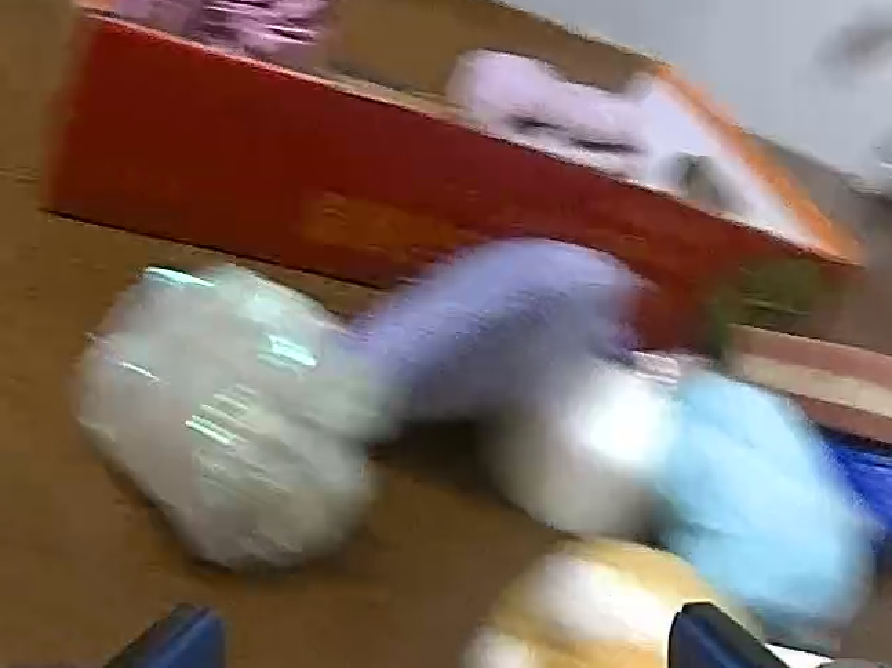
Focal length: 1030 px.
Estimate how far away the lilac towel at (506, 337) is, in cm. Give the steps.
Real span: about 4.4 cm
Endpoints: (464, 251), (533, 391)
Span in pixels = sqrt((533 - 464)^2 + (391 - 251)^2) = 156 px
Depth = focal length * real span / span in pixels = 1030 * 4.4 / 156 = 29.1 cm
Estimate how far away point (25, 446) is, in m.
0.24
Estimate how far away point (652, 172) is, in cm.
55.4
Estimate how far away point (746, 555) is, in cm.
27.8
